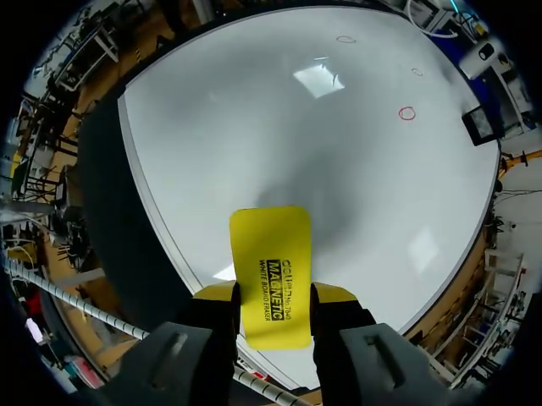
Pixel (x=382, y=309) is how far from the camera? 0.164 meters.
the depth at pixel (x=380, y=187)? 0.171 meters.
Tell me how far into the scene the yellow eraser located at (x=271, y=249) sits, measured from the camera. 0.093 meters.
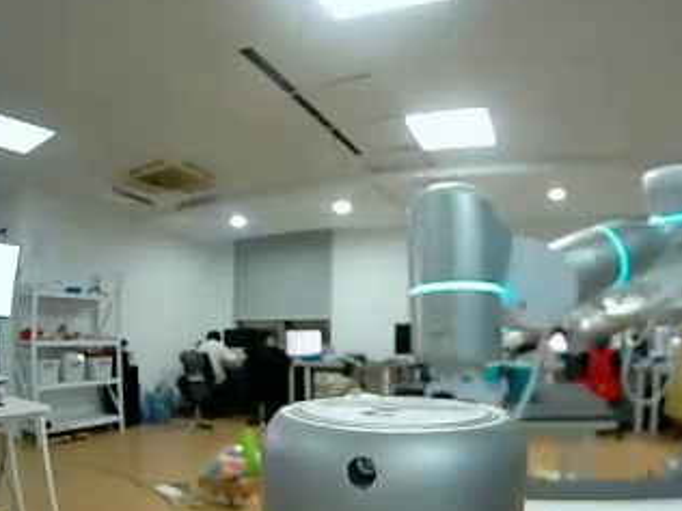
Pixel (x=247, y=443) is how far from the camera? 2.620 meters.
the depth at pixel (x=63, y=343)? 3.897 meters.
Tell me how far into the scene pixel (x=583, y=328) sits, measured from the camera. 1.504 meters.
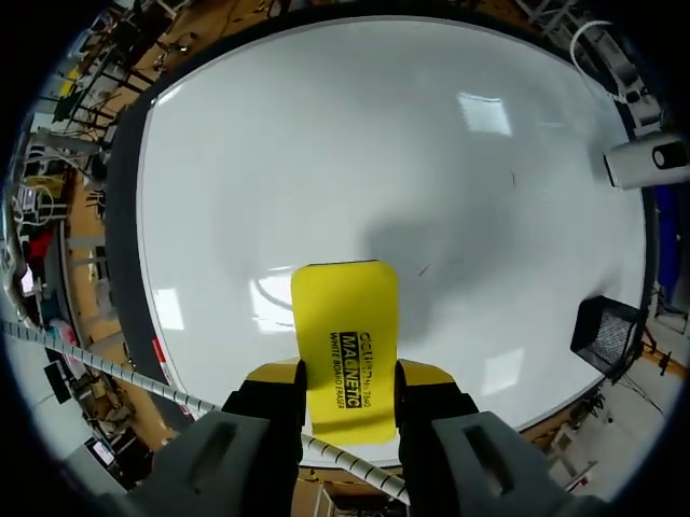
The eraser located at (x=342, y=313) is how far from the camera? 0.095 meters.
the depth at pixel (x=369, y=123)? 0.173 meters.
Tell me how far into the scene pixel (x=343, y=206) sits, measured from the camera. 0.184 meters.
